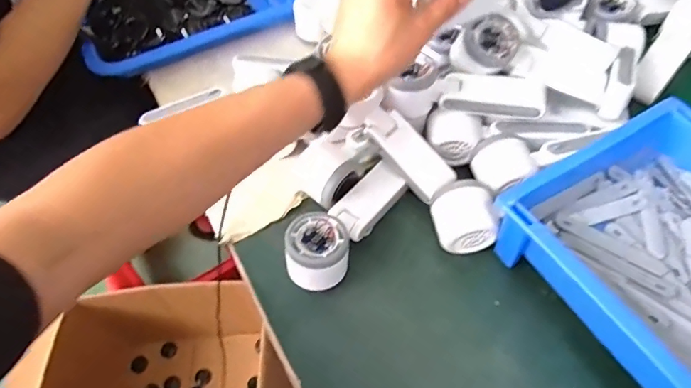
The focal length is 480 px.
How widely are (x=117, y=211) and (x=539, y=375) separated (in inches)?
14.08

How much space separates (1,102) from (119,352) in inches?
31.52

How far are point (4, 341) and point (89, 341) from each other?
95.1 centimetres

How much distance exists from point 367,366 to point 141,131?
27.3 centimetres

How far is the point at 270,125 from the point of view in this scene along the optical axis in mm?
349

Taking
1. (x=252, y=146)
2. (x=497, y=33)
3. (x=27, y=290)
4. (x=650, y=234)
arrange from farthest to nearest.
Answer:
(x=497, y=33) → (x=650, y=234) → (x=252, y=146) → (x=27, y=290)

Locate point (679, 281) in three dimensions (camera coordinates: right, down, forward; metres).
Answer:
(0.282, 0.073, 0.403)

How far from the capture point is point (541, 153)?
0.487 m

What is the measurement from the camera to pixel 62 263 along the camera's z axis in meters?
0.291

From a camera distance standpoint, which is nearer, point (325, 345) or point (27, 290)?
point (27, 290)

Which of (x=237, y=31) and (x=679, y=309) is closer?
(x=679, y=309)

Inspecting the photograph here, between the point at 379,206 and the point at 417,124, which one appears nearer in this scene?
the point at 379,206

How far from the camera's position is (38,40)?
1.737ft

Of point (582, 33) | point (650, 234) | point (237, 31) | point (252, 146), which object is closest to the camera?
point (252, 146)

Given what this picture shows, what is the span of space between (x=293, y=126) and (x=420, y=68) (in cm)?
19.0

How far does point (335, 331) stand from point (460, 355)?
0.376 feet

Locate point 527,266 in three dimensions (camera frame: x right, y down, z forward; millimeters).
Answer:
(174, 69, 457)

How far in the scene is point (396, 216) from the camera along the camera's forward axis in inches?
19.45

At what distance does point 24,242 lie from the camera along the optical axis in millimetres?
279

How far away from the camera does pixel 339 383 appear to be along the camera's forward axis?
0.421 m

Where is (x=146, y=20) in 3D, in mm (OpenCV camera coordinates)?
(-278, -243, 668)

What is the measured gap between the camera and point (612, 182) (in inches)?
18.20

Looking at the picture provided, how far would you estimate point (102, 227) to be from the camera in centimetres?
29.7
